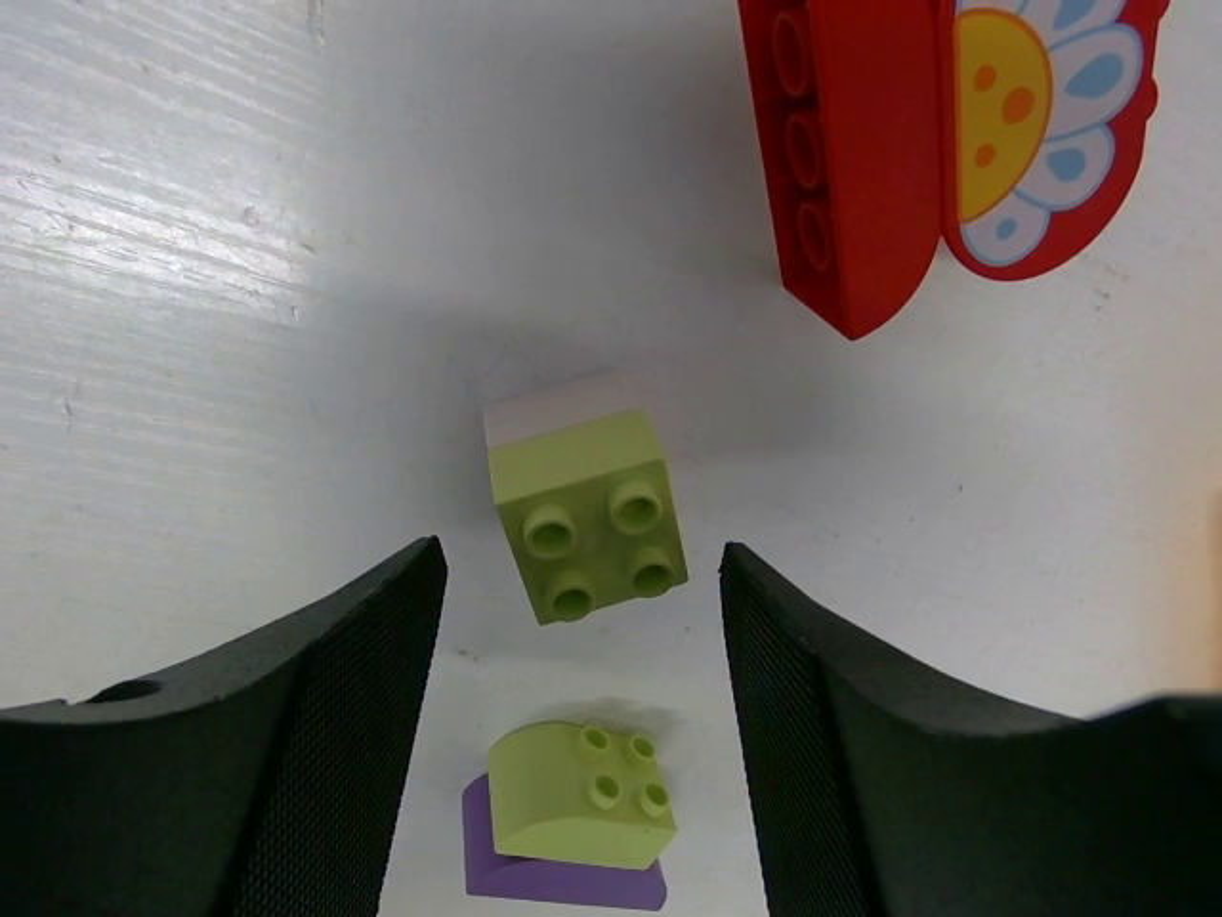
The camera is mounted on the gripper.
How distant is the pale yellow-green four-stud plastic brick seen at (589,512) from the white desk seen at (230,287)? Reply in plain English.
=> Straight-line distance, the white desk seen at (230,287) to the pale yellow-green four-stud plastic brick seen at (589,512): 80 millimeters.
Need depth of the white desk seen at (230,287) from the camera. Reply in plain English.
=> In this image, the depth of the white desk seen at (230,287) is roughly 140 millimeters.
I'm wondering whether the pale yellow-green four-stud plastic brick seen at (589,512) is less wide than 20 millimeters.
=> no
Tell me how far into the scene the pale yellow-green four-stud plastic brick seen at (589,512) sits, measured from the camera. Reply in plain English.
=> The pale yellow-green four-stud plastic brick seen at (589,512) sits 135 millimeters from the camera.
